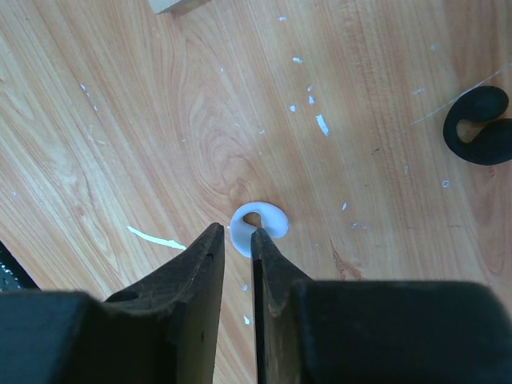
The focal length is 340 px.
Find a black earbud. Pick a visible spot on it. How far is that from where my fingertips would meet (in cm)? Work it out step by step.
Where the fingertips would meet: at (236, 231), depth ≈ 14.9 cm
Black earbud: at (502, 140), depth ≈ 11.2 cm
Ahead = object depth - fingertip depth = 11.2 - 14.9 = -3.7 cm
Right of the fingertips ≈ 8.9 cm
Down from the fingertips ≈ -3.4 cm
Total distance = sqrt(ahead^2 + right^2 + down^2) = sqrt((-3.7)^2 + 8.9^2 + (-3.4)^2) = 10.2 cm
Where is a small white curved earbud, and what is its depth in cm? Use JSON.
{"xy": [274, 218], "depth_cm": 15.7}
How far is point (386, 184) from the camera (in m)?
0.140
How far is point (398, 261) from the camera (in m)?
0.157
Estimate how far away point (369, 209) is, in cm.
14.8
